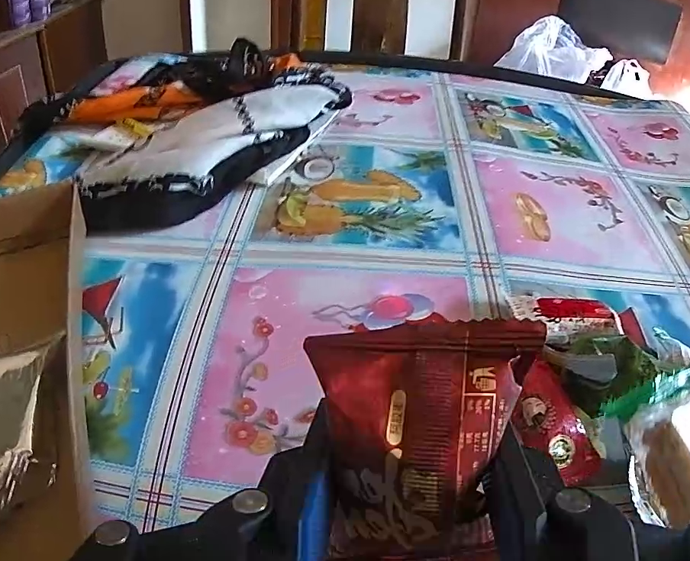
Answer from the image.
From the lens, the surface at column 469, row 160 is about 34.9 cm away.
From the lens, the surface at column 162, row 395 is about 19.8 cm away.
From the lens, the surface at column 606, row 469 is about 16.8 cm away.
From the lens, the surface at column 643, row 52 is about 133.8 cm away.
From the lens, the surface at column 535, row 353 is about 9.3 cm away.
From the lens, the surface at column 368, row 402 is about 9.3 cm away.
